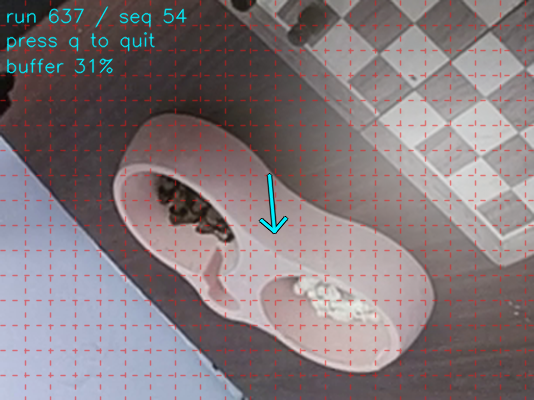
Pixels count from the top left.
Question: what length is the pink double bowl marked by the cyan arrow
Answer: 28.7 centimeters

